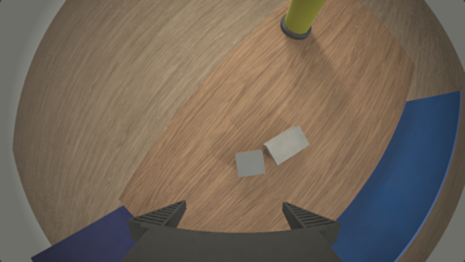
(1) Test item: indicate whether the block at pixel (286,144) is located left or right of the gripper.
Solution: Right
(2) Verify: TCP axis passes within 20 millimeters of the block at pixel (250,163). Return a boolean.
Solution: False
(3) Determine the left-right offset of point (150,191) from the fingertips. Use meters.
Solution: Left 0.241 meters
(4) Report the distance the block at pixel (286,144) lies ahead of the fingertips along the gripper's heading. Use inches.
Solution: 7.6 inches
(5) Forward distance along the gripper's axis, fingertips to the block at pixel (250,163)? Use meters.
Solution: 0.211 meters
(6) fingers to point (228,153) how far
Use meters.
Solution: 0.261 meters
